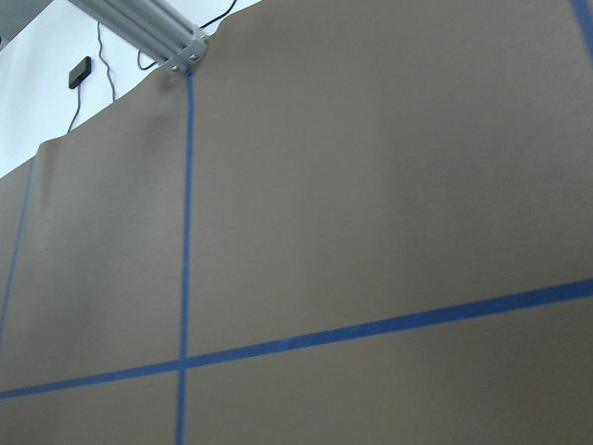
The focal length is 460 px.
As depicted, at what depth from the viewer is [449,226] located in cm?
34.2

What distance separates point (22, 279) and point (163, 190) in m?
0.318

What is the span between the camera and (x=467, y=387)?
0.998 ft

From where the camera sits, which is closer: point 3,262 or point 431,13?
point 431,13

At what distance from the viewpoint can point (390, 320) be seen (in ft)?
1.141

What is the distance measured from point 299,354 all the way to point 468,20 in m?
0.310

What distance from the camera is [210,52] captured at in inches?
22.77

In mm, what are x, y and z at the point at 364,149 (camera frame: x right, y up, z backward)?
(59, 64, -405)

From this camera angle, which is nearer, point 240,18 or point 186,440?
point 186,440

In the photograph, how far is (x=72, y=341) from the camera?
576mm

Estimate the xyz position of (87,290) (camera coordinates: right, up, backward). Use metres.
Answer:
(-0.267, -0.086, -0.588)

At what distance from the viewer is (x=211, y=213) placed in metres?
0.495

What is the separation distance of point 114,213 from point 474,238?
457mm

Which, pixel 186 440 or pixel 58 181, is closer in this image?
pixel 186 440

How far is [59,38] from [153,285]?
96.7 centimetres

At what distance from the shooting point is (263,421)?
0.385 metres

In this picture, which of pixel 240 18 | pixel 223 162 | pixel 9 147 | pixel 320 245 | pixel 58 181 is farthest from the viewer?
pixel 9 147

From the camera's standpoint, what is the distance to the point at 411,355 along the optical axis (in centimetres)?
33.1

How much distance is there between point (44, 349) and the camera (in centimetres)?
60.6

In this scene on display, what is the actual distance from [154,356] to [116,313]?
9.1cm

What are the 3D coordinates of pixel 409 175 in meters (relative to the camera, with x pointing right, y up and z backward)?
(0.091, 0.037, -0.373)

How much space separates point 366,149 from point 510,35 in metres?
0.140

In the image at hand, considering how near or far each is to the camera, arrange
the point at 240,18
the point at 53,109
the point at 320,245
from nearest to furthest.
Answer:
the point at 320,245
the point at 240,18
the point at 53,109
